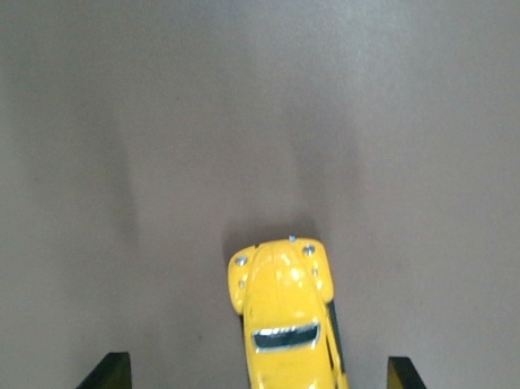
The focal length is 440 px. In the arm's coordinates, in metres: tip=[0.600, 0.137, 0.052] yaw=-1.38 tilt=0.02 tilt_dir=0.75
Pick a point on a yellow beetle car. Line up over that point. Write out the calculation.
Yellow beetle car: pixel (280, 280)
Going straight down, the gripper lands at: (265, 344)
Gap right in the picture ≈ 0.007 m
Gap up in the picture ≈ 0.025 m
Picture right, in the arm's axes = (cos(yaw), sin(yaw)) = (cos(-1.38), sin(-1.38)) = (0.190, -0.982)
Picture up, in the arm's axes = (-sin(yaw), cos(yaw)) = (0.982, 0.190)
Move = gap right · picture right + gap up · picture up = 0.007 · (0.190, -0.982) + 0.025 · (0.982, 0.190) = (0.026, -0.002) m
Goal = tip + move = (0.600, 0.137) + (0.026, -0.002) = (0.626, 0.135) m
Distance to move = √(0.026² + (-0.002)²) = 0.026 m
Already lined up (within 0.02 m)? 0.026 ≥ 0.02, so no
